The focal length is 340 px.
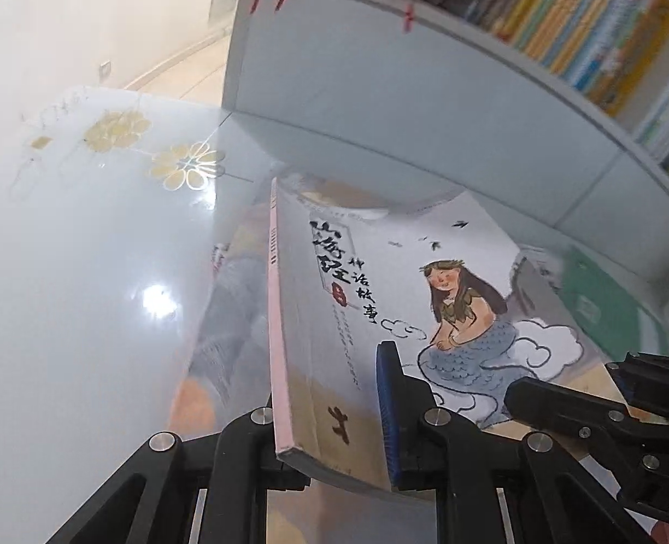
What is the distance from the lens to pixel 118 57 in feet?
3.796

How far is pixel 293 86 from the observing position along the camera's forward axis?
0.338m

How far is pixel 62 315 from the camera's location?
170 millimetres

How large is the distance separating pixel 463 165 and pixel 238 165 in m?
0.266

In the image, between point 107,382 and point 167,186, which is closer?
point 107,382

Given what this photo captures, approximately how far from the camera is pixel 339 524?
0.146 m

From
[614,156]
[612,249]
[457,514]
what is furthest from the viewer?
[612,249]

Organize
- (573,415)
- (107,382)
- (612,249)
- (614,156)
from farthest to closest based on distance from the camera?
(612,249)
(614,156)
(107,382)
(573,415)

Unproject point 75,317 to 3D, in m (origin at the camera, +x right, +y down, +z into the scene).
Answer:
(-0.172, 0.031, 0.173)

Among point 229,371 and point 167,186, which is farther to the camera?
point 167,186

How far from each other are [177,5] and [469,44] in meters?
2.034

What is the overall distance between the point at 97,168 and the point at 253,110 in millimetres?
198

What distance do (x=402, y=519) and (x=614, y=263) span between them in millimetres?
560

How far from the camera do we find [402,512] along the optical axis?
157 millimetres

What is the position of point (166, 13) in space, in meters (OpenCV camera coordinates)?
(-0.984, -1.461, 1.320)

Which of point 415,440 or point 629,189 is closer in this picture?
point 415,440

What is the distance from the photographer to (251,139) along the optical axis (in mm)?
339

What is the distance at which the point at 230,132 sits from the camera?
33.8cm

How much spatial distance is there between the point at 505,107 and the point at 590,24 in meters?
0.172

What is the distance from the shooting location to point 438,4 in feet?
0.810

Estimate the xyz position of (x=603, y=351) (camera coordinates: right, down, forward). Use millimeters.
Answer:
(292, 90, 273)

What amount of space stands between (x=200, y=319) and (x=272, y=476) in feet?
0.498

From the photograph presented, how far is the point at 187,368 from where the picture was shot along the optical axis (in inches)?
7.08
